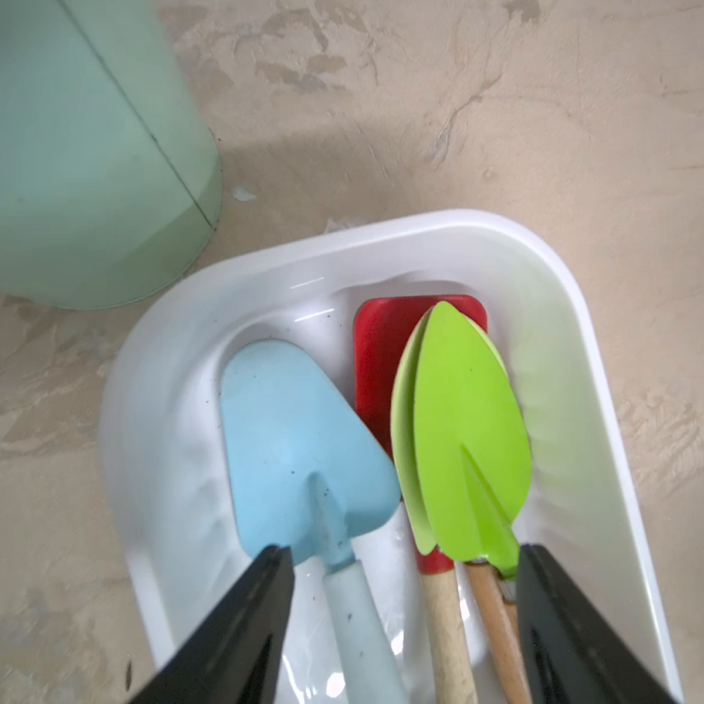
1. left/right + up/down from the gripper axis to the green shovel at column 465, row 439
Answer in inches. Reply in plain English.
The sideways and vertical offset from the gripper's axis to the green shovel at column 465, row 439 is 1.0 inches to the right and 0.9 inches down.
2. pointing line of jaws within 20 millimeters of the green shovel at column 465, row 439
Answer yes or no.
no
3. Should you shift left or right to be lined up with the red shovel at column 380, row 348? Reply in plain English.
For alignment with the red shovel at column 380, row 348, the direction of travel is left.
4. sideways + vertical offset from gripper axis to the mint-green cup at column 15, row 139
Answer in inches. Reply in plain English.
To line the gripper up with the mint-green cup at column 15, row 139 in its own frame, it should move 2.9 inches to the left and 3.4 inches up.
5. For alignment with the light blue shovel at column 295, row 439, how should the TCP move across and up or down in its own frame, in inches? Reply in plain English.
The in-plane displacement from the gripper axis to the light blue shovel at column 295, row 439 amounts to 1.9 inches to the left and 0.9 inches down.
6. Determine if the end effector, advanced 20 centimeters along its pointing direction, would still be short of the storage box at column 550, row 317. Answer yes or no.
no
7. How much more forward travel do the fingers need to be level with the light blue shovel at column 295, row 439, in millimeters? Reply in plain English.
The light blue shovel at column 295, row 439 lies ahead of the gripper tips, along the gripper axis, by 71 millimeters.
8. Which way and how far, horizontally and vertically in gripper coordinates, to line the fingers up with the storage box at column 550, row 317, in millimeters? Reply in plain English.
The sideways and vertical offset from the gripper's axis to the storage box at column 550, row 317 is 59 millimeters to the right and 23 millimeters up.
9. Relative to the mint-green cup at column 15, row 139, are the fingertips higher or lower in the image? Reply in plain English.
In the image, the fingertips appear lower than the mint-green cup at column 15, row 139.
